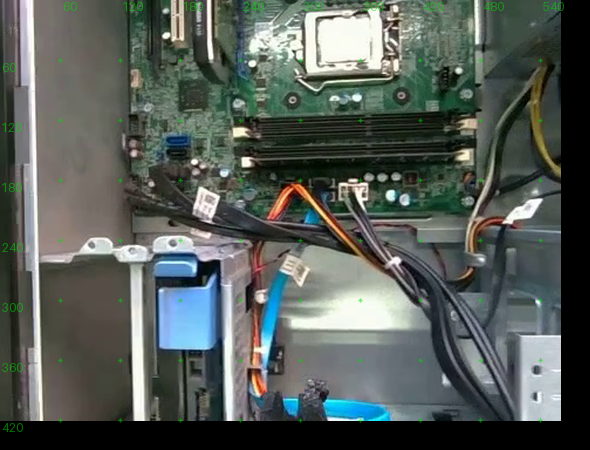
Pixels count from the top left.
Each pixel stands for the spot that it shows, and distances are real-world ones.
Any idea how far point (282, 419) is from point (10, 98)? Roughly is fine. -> 16 cm.
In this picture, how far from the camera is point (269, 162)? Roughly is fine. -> 31 cm.
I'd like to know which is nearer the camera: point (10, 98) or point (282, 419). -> Point (282, 419).
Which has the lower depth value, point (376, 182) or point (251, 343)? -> Point (251, 343).
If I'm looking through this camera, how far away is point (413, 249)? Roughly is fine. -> 33 cm.
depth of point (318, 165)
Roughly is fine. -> 32 cm.
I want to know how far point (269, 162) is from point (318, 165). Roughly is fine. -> 4 cm.
